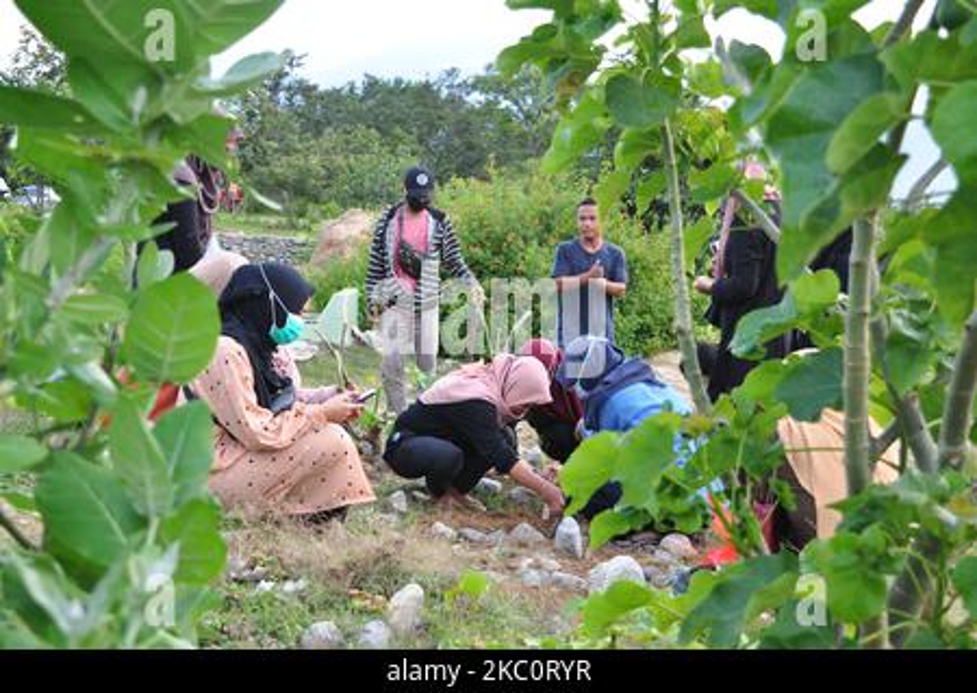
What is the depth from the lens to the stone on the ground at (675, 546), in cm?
466.0
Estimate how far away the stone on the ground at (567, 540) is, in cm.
456.2
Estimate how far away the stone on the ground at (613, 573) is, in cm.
404.7
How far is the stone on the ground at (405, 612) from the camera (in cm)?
335.9
